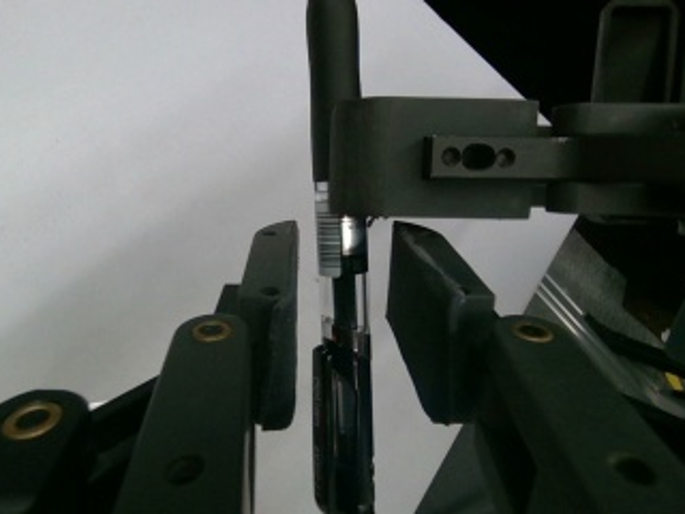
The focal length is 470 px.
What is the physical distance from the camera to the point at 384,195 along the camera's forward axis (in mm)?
90

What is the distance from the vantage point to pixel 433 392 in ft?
0.273

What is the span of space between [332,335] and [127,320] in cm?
15.1

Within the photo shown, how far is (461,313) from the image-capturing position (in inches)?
2.99

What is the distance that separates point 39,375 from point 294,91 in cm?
23.0

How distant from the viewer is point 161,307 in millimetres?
227

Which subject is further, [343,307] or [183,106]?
[183,106]

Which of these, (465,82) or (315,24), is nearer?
(315,24)

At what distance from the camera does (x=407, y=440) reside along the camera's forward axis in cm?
26.0

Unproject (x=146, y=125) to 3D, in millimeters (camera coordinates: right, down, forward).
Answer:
(-112, -75, 259)

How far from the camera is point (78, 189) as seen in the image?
9.01 inches

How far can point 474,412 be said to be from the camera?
0.079 m

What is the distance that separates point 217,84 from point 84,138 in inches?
3.55

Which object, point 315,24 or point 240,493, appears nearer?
point 240,493

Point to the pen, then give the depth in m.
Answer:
[341,279], 0.104 m

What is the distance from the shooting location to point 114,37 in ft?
0.888

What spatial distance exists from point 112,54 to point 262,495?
25.7cm

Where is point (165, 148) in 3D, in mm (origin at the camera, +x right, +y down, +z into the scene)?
(-101, -62, 259)
